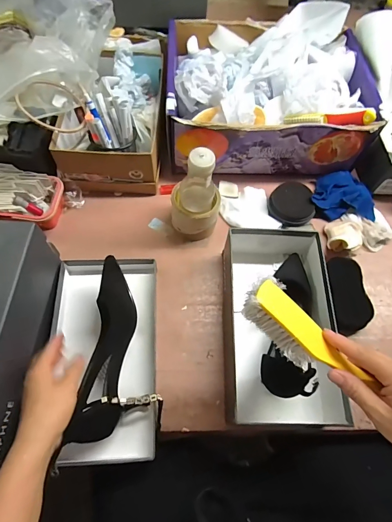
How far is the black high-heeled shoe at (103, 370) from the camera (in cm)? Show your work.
Edges: (108, 255), (106, 464)
Actual size across the line of sight ≈ 31.4 cm
Apparent size = √((108 − 106)² + (464 − 255)²) = 209 px
Focal length ≈ 320 px
Depth = focal length × actual size ÷ apparent size = 320 × 31.4 ÷ 209 = 48.1 cm
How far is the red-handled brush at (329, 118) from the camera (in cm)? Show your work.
Edges: (285, 117), (376, 116)
Actual size across the line of sight ≈ 17.2 cm
Apparent size = √((376 − 285)² + (117 − 116)²) = 91 px
Depth = focal length × actual size ÷ apparent size = 320 × 17.2 ÷ 91 = 60.5 cm
